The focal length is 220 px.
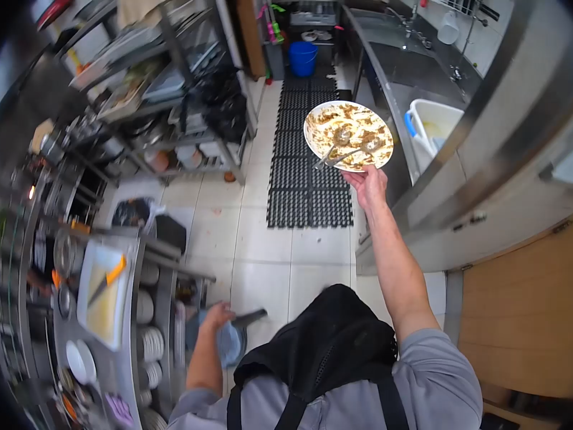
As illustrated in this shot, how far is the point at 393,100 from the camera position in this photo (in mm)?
750

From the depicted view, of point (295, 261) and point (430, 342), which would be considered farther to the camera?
point (295, 261)

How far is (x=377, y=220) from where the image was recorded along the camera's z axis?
45.3 centimetres

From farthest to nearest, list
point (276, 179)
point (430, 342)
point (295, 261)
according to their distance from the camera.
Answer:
point (276, 179), point (295, 261), point (430, 342)

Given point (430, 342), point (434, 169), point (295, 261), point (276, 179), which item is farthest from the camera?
point (276, 179)

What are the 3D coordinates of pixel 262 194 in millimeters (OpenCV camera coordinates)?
(-185, -155, 1660)

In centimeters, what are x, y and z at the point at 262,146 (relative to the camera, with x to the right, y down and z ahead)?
(-21.0, -58.3, 182.5)

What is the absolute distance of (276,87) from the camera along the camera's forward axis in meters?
2.141

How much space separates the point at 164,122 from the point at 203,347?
4.623 feet

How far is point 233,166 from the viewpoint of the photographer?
155.2 cm

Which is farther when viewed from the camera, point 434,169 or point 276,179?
point 276,179

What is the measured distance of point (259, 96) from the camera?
6.871ft

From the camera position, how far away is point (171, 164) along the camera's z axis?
1.590 meters

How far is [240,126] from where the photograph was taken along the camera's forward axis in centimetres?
113.6

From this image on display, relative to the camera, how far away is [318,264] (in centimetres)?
143.7

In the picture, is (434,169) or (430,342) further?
(434,169)

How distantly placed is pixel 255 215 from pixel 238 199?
0.660 feet

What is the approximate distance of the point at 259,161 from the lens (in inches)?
70.29

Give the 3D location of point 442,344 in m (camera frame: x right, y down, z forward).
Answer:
(0.217, 0.184, 0.210)

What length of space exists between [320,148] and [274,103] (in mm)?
1750

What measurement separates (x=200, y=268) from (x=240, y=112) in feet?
3.562

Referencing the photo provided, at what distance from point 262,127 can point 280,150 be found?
0.364 meters

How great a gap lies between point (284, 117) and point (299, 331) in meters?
1.964
